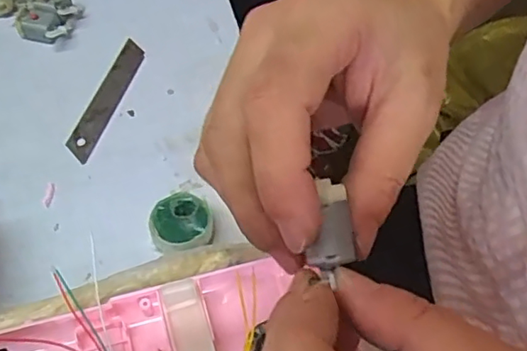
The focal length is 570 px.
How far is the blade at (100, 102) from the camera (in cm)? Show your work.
Edges: (137, 44), (74, 156)
Physical span ≈ 8.3 cm
Span in pixels = sqrt((137 - 74)^2 + (156 - 44)^2) = 129 px
Distance from the camera = focal length * physical span / span in pixels = 570 * 8.3 / 129 = 36.7 cm
